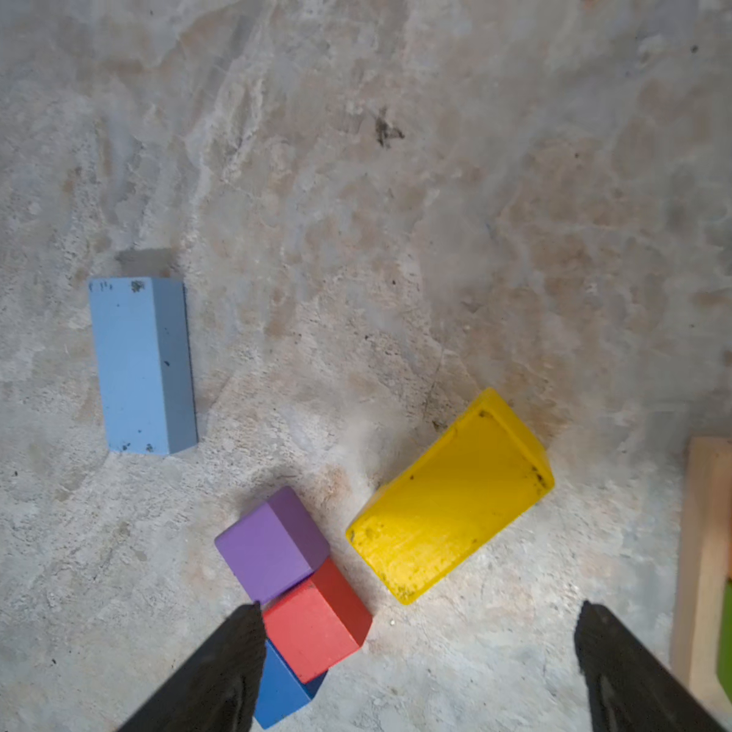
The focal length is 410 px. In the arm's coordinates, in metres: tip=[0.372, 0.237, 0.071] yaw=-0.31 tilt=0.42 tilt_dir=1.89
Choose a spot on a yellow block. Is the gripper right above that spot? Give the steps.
Yellow block: at (449, 498)
Spot straight below the gripper: (438, 566)
Gap right in the picture ≈ 0.004 m
Gap up in the picture ≈ 0.020 m
Picture right, in the arm's axes = (cos(yaw), sin(yaw)) = (cos(-0.31), sin(-0.31)) = (0.952, -0.305)
Picture up, in the arm's axes = (-sin(yaw), cos(yaw)) = (0.305, 0.952)
Move = gap right × picture right + gap up × picture up = 0.004 × (0.952, -0.305) + 0.020 × (0.305, 0.952) = (0.010, 0.018) m
New position = tip + move = (0.372, 0.237) + (0.010, 0.018) = (0.382, 0.255) m
Length of the move = √(0.010² + 0.018²) = 0.021 m
Lined up (within 0.02 m)? 0.021 ≥ 0.02, so no
